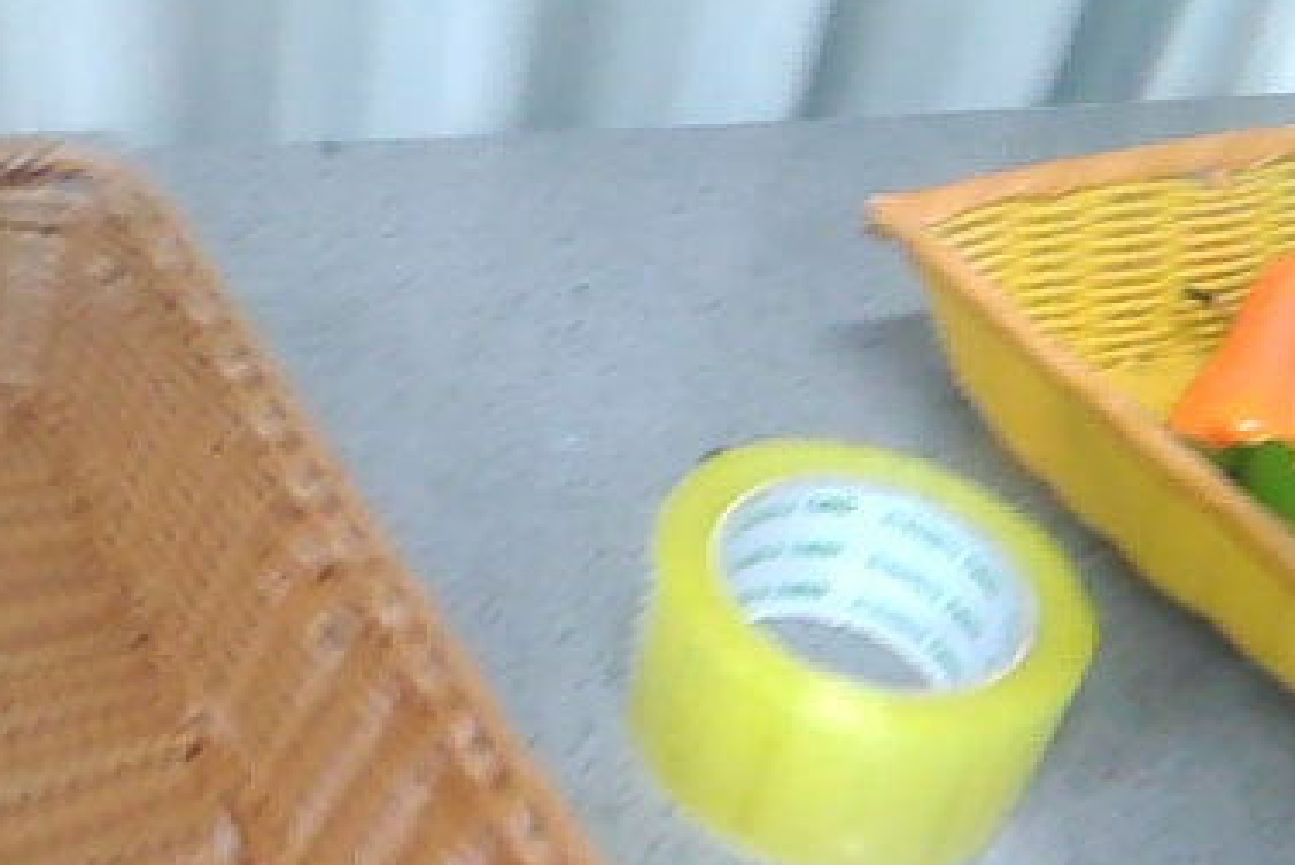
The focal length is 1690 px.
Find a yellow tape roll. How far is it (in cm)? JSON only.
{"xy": [831, 773], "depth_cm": 38.2}
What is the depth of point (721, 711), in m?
0.389
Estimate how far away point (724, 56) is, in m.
0.701
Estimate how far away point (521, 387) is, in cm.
51.8
